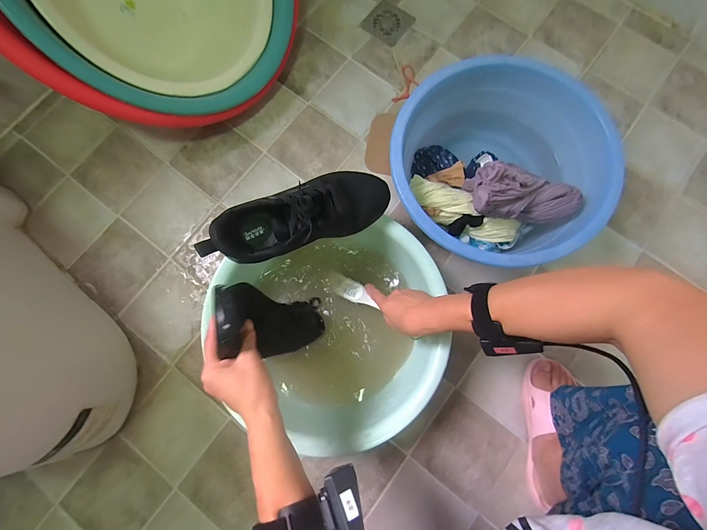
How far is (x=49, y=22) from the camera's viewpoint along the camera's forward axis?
50.6 centimetres

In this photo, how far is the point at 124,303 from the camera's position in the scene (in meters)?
0.651

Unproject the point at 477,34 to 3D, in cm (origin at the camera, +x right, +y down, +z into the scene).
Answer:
(29.2, -54.2, 75.2)

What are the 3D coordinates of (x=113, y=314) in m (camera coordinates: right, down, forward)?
(-0.485, 0.100, 0.646)

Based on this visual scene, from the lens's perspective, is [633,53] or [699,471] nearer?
[699,471]

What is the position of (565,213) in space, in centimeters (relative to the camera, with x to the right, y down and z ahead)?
(35.3, -8.6, 53.4)

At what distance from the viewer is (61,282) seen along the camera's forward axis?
2.059ft

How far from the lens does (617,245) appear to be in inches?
25.93

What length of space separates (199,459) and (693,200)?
1130 millimetres

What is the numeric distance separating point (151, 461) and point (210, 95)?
0.726m

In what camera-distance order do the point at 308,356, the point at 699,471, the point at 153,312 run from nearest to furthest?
the point at 699,471
the point at 308,356
the point at 153,312

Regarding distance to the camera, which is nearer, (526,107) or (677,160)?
(526,107)

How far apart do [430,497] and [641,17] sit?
44.63 inches

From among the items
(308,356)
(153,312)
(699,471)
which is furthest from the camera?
(153,312)

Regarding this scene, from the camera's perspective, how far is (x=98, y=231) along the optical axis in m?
0.678

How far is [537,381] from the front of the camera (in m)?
0.580

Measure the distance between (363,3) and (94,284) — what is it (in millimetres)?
884

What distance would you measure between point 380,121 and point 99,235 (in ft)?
2.138

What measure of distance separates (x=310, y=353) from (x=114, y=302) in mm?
424

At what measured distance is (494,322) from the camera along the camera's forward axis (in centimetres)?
35.7

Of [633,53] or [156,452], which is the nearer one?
[156,452]

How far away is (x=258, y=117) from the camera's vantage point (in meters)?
0.726

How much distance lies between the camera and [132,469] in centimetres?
59.7
